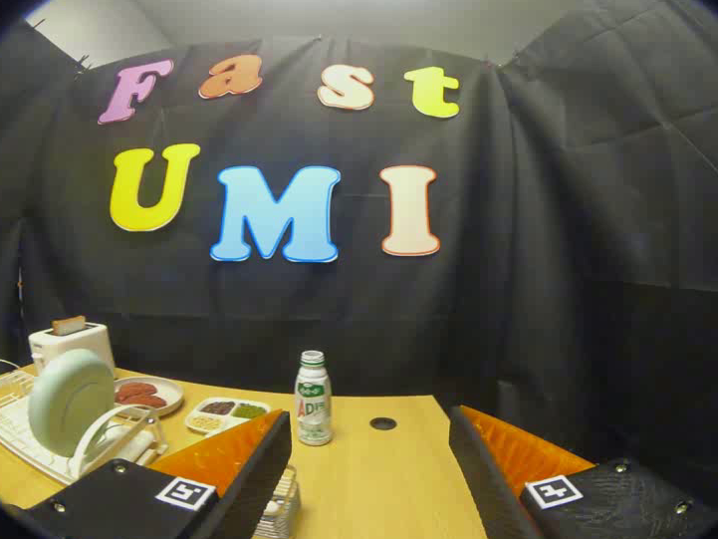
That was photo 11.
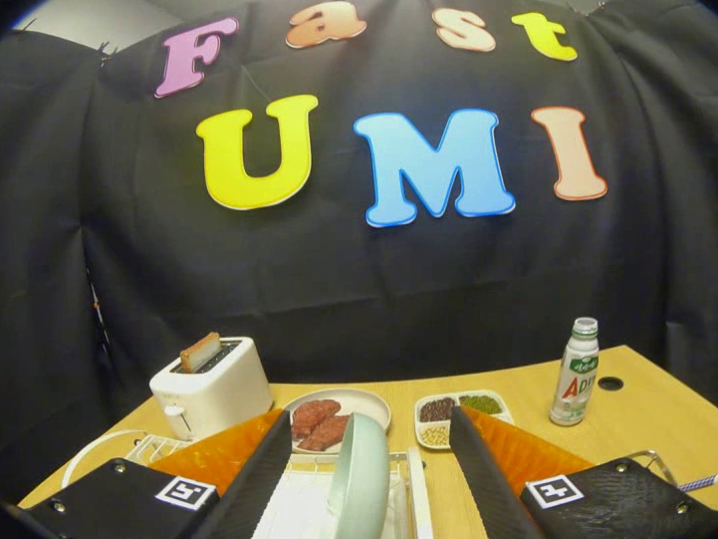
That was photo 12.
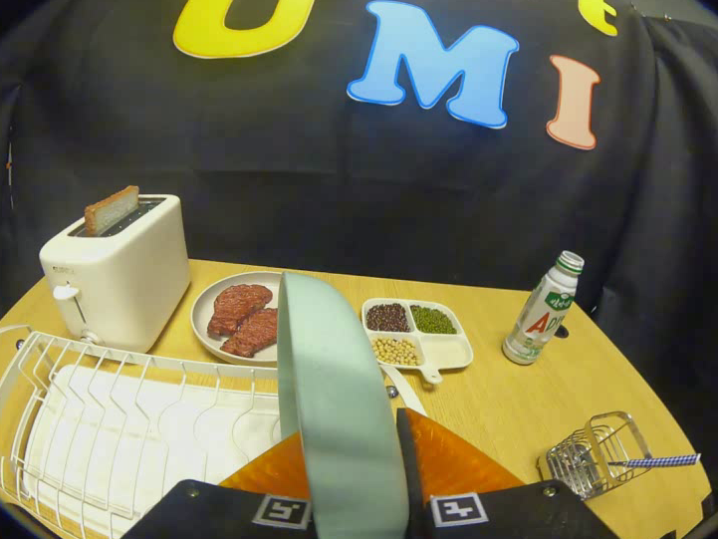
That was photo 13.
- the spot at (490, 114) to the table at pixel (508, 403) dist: 65 centimetres
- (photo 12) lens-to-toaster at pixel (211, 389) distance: 39 centimetres
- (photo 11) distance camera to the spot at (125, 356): 77 centimetres
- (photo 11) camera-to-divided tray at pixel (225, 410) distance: 55 centimetres
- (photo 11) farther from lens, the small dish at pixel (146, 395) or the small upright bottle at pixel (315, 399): the small dish
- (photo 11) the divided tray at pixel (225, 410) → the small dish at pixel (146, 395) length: 20 centimetres
